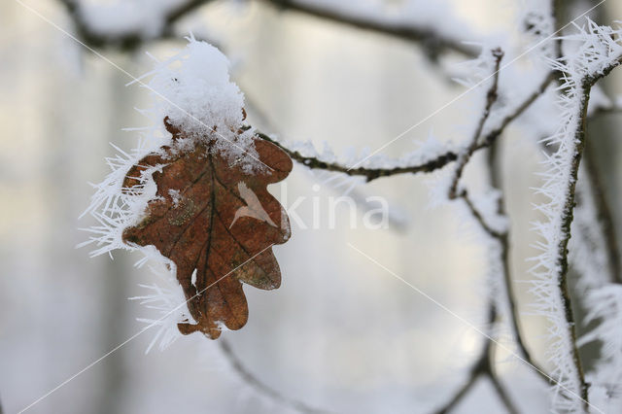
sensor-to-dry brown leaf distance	24.6 cm
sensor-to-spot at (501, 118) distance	30.0 cm
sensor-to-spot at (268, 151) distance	24.1 cm
